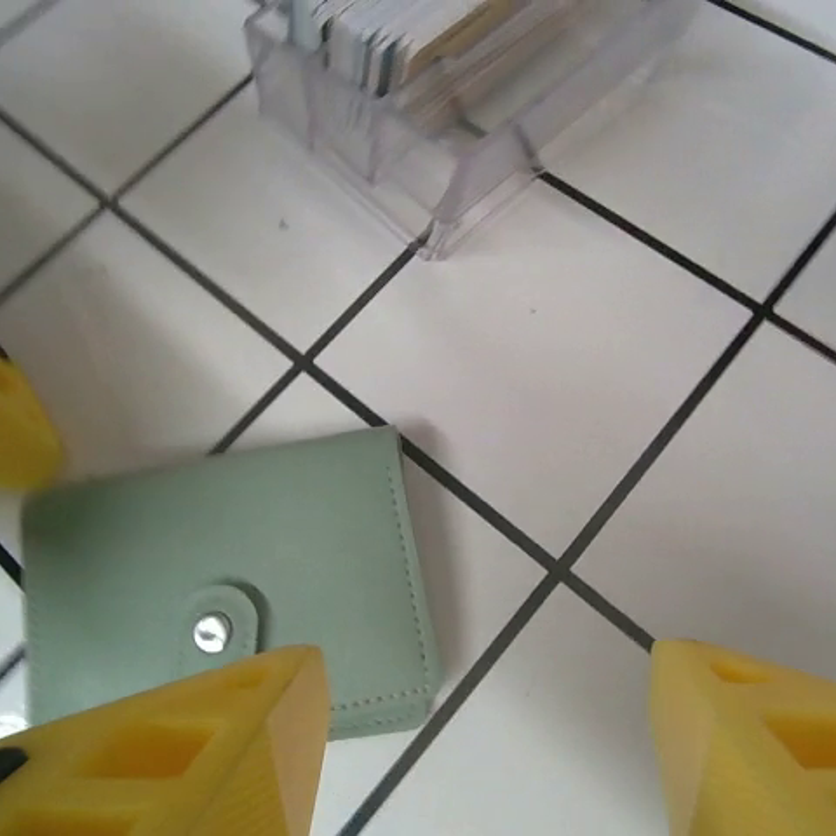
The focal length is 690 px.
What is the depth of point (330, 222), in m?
0.230
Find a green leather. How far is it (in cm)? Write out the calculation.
Pixel: (286, 539)
Endpoints: (28, 640), (418, 574)
Apparent size = √((418 − 28)² + (640 − 574)²) = 396 px
Physical size ≈ 10.4 cm
Distance = focal length × physical size ÷ apparent size = 690 × 10.4 ÷ 396 = 18.1 cm
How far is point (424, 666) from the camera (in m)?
0.176
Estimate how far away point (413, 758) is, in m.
0.173
